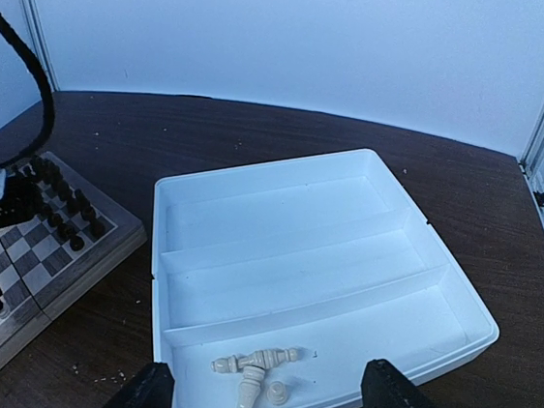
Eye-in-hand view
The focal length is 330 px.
* **larger camera distance the surface at (x=395, y=96) or the board @ (x=117, y=240):** The surface at (x=395, y=96)
* **nearer of the surface at (x=4, y=196) and the surface at (x=4, y=393):** The surface at (x=4, y=196)
* **viewer distance to the surface at (x=127, y=161):** 461mm
* **the surface at (x=198, y=293)/the surface at (x=531, y=105) closer to camera:** The surface at (x=198, y=293)
* **3D distance between the board @ (x=117, y=240) and the surface at (x=531, y=105):** 664mm
* **est. distance the surface at (x=395, y=96) to the surface at (x=4, y=393):** 680mm
